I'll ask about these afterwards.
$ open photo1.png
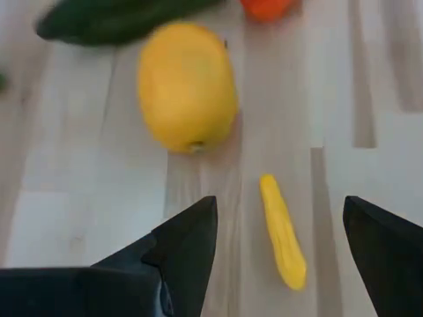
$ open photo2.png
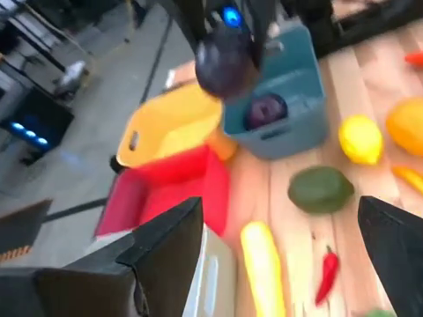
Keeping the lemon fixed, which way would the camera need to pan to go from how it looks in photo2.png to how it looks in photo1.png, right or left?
right
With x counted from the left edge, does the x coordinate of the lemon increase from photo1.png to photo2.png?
yes
